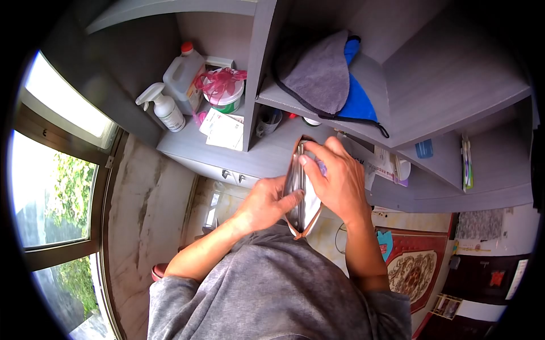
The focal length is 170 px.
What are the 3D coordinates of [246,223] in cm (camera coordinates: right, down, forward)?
(-4.9, 8.2, 24.7)

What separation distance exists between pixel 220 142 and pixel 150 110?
0.255 m

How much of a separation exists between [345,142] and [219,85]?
1.613 feet

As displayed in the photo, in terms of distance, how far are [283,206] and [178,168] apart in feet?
2.629

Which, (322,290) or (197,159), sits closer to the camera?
(322,290)

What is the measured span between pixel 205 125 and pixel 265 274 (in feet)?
1.562

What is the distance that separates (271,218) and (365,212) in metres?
0.144

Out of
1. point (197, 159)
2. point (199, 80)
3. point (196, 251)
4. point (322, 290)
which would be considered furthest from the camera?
point (197, 159)

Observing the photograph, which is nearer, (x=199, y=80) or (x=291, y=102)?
(x=291, y=102)

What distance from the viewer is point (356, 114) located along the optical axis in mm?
272

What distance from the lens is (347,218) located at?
0.768 feet

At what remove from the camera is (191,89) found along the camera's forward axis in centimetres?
42.7

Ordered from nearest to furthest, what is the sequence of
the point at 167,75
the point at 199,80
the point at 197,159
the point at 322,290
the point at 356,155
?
the point at 322,290
the point at 167,75
the point at 199,80
the point at 197,159
the point at 356,155

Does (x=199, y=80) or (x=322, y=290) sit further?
(x=199, y=80)

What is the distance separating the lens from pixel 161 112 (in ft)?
1.282

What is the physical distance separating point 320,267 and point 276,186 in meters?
0.161

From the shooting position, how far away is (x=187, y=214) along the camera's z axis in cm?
110.2

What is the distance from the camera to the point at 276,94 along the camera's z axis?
0.842ft

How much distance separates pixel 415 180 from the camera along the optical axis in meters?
0.659

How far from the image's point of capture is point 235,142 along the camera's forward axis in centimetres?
54.7

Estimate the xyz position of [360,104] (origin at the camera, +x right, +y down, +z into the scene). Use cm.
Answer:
(14.7, -11.6, 27.6)

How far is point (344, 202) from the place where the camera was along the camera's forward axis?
22.9 centimetres

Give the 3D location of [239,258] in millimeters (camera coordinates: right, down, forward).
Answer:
(-64, 145, 250)
